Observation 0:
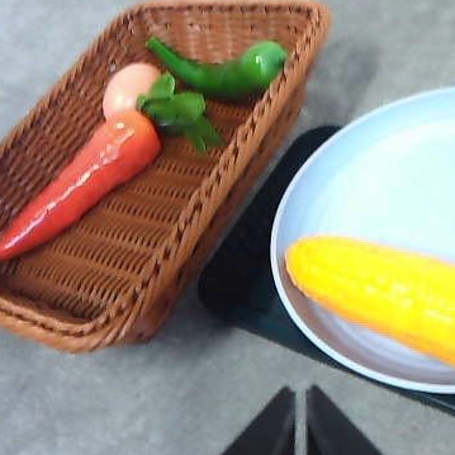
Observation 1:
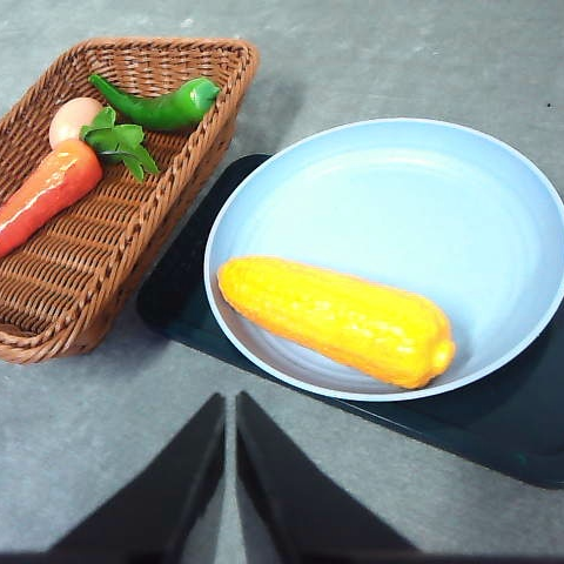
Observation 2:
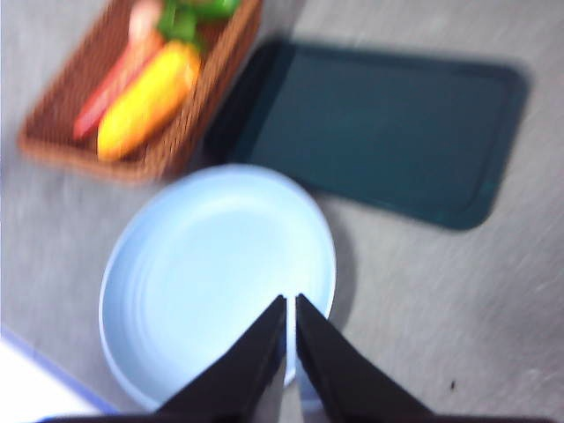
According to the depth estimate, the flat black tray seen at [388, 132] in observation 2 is 34.4cm from the camera.
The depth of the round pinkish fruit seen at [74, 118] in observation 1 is 42.0cm.
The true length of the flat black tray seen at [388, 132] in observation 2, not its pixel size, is 26.3cm.
